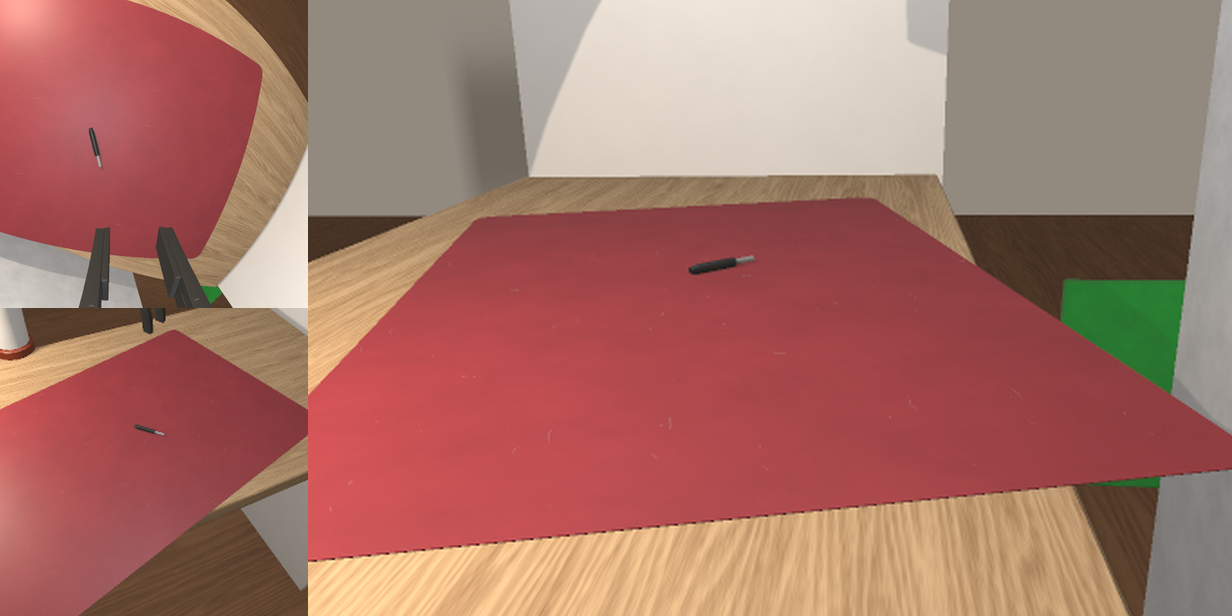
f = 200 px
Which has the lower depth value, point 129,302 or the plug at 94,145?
plug at 94,145
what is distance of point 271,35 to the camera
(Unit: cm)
134.9
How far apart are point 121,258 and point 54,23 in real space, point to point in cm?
40.8
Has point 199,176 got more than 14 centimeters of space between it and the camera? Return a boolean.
True
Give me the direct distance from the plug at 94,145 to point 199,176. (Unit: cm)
18.4
